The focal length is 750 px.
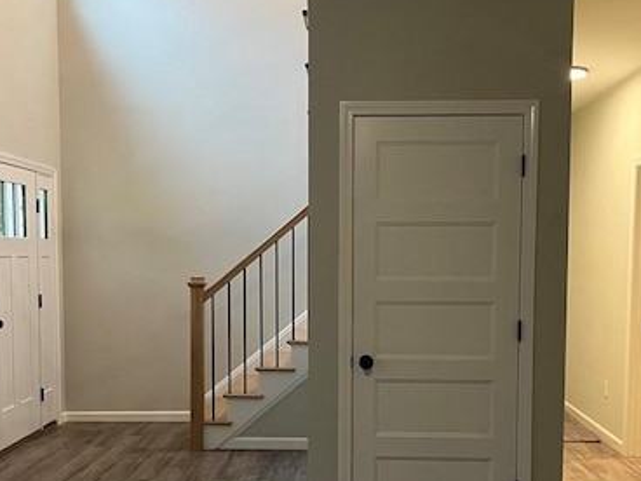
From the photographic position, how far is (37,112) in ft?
19.6

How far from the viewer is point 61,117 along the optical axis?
641 centimetres

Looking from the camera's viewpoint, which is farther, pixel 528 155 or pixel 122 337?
pixel 122 337

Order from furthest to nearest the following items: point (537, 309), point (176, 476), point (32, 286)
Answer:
point (32, 286) → point (176, 476) → point (537, 309)

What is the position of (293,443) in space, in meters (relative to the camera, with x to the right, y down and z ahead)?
(-0.20, 1.49, 5.39)

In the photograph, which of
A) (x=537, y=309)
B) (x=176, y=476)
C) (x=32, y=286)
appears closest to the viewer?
(x=537, y=309)

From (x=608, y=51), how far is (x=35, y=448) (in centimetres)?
472

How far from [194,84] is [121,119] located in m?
0.67

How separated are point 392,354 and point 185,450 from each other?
2.60 metres

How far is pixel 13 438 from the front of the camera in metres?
5.37

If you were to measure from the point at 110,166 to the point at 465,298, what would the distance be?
403 centimetres

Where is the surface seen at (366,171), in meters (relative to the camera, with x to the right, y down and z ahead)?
(0.20, -0.30, 3.31)

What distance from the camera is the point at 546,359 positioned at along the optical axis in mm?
3242

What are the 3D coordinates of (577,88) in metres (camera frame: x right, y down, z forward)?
(1.93, -1.14, 5.73)

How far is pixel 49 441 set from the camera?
220 inches

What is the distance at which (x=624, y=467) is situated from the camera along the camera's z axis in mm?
4774

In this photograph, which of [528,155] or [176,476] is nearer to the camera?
[528,155]

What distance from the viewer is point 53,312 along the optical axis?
241 inches

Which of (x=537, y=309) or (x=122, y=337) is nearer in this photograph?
(x=537, y=309)

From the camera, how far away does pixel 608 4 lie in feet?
12.6

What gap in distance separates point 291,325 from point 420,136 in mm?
3214

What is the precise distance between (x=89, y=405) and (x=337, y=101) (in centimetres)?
413

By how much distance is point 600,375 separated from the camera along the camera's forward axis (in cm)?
570
